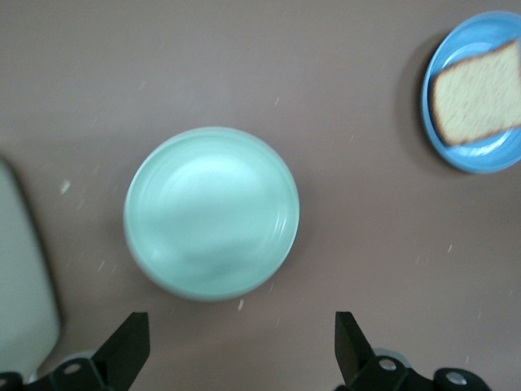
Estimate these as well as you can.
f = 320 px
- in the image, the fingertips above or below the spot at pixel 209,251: below
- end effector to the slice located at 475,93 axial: 26.2cm
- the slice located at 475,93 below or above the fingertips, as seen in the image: above
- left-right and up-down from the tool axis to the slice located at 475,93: right 28.7cm, up 17.8cm
